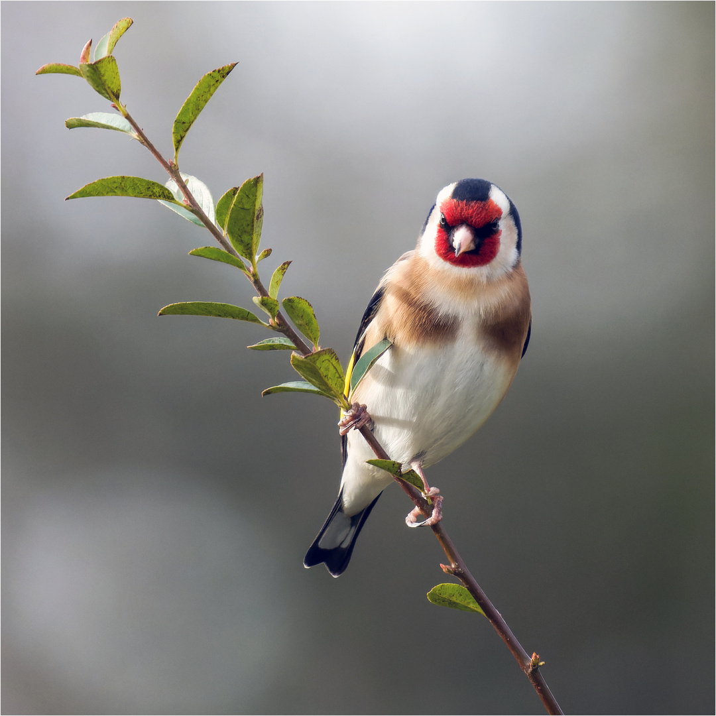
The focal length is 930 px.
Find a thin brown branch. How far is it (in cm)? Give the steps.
Pixel: (216, 232)
Edges: (115, 105), (306, 355)
Size in the image = √((306 - 115)² + (355 - 105)²) = 315 px
True size ≈ 9.2 cm
Distance = focal length · true size / size in the image = 930 · 9.2 / 315 = 27.2 cm
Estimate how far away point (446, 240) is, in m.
0.39
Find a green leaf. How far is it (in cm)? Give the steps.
Pixel: (124, 189)
Edges: (70, 195), (170, 191)
Size in the image = √((170 - 70)² + (195 - 191)²) = 100 px
True size ≈ 2.9 cm
Distance = focal length · true size / size in the image = 930 · 2.9 / 100 = 27.0 cm
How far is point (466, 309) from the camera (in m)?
0.39
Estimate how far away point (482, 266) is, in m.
0.39
